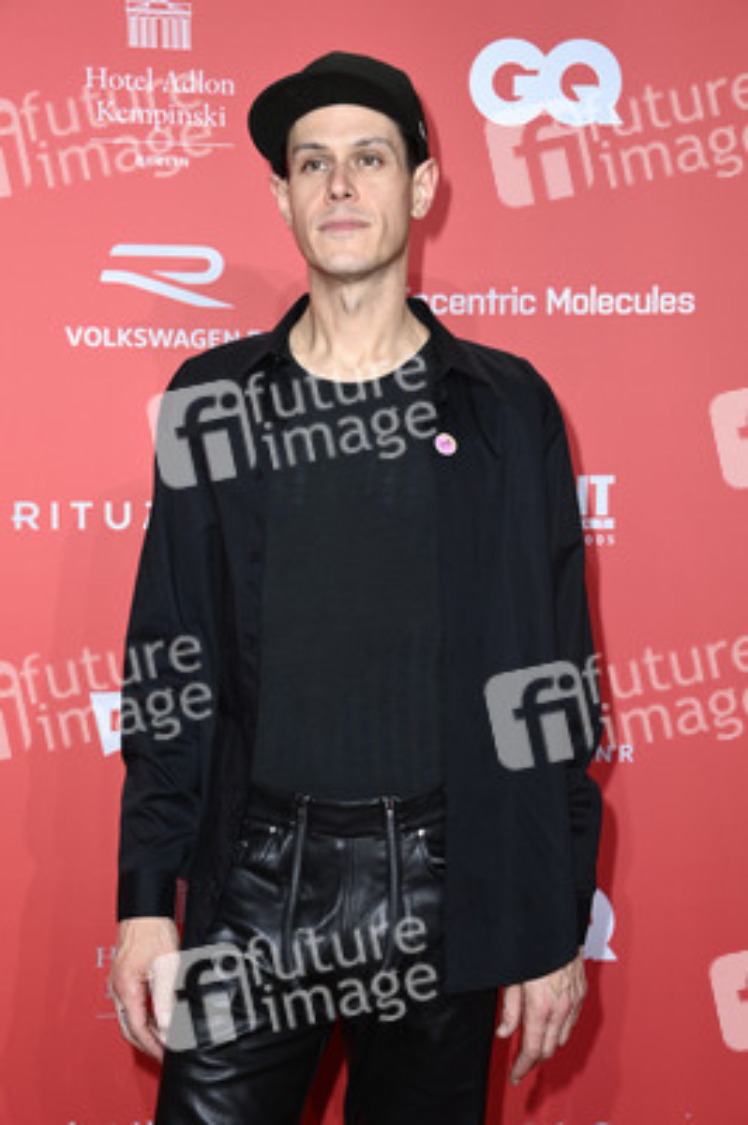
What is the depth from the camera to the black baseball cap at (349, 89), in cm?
249.0
